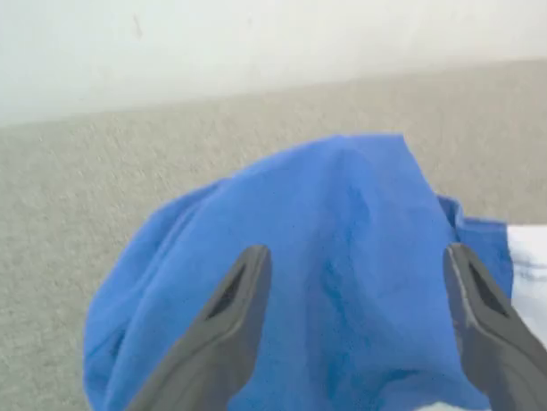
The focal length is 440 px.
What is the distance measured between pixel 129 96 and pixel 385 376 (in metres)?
0.394

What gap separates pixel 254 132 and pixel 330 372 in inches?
9.09

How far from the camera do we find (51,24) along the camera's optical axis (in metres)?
0.393

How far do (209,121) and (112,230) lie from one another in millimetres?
123

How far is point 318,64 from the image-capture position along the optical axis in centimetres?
50.4

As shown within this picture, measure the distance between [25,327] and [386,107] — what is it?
319 mm

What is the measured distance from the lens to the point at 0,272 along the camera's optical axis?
0.816 feet

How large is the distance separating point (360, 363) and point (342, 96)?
0.993 ft

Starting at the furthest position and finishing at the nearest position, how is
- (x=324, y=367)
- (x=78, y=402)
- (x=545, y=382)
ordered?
1. (x=78, y=402)
2. (x=324, y=367)
3. (x=545, y=382)

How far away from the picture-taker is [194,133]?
0.348m

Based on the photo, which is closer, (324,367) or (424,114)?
(324,367)

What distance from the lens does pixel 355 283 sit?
0.157 m

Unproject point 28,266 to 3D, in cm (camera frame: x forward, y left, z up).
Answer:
(25.3, 12.1, -3.1)

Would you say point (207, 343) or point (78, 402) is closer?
point (207, 343)

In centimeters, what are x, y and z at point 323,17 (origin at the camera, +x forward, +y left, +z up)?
(46.2, -5.1, 19.8)

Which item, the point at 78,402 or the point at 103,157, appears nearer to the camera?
the point at 78,402

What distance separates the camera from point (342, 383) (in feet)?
0.506

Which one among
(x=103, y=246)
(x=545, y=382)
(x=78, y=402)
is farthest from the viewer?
(x=103, y=246)

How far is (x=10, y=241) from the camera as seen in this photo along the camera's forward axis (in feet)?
0.869

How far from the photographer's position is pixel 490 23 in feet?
1.778

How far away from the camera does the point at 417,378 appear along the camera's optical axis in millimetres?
147

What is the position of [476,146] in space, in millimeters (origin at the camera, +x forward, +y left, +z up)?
(378, -183, 54)

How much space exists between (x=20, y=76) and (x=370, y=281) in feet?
1.258
